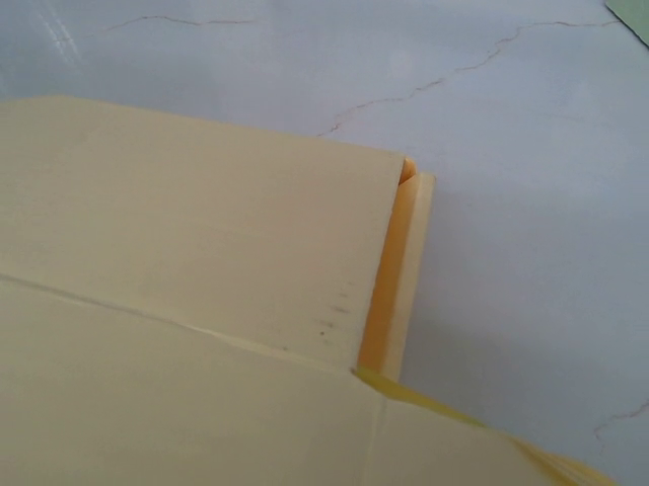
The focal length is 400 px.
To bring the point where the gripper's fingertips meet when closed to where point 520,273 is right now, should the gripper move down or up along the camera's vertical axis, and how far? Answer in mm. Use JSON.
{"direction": "up", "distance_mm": 22}

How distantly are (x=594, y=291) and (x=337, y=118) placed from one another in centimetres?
13.4

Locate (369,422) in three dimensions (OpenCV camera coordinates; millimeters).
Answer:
(8, 32, 70)

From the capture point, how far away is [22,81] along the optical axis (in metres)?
0.222

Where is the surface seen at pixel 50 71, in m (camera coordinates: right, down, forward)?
(-0.156, -0.099, 0.226)

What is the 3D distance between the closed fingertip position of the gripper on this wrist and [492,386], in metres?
0.069

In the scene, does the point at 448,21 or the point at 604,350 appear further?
the point at 448,21

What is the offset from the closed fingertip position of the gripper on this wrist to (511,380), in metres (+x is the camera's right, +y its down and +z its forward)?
(0.062, 0.013, 0.039)

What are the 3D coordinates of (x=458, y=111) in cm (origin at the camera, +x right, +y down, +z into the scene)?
(6.9, -6.6, 20.0)

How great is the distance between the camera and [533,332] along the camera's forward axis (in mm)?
141

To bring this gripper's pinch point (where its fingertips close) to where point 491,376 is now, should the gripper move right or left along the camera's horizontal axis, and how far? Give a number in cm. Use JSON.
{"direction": "right", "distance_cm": 5.6}

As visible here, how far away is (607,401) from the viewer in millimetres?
129

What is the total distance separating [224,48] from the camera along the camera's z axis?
0.233m

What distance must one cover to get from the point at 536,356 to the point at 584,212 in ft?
0.232

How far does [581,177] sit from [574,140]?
0.023 meters

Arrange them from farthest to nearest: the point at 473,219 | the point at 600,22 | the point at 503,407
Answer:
the point at 600,22
the point at 473,219
the point at 503,407

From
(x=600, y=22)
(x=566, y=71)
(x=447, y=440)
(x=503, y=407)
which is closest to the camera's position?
(x=447, y=440)

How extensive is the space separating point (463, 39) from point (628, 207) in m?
0.130

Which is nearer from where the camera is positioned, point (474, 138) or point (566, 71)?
point (474, 138)

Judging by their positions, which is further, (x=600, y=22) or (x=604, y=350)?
(x=600, y=22)

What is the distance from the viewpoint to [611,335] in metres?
0.140

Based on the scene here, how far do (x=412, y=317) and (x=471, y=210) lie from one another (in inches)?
2.22

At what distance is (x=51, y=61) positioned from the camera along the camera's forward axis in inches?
9.11

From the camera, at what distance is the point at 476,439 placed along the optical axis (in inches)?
2.38

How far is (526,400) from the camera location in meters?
0.129

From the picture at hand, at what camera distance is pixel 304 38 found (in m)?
0.235
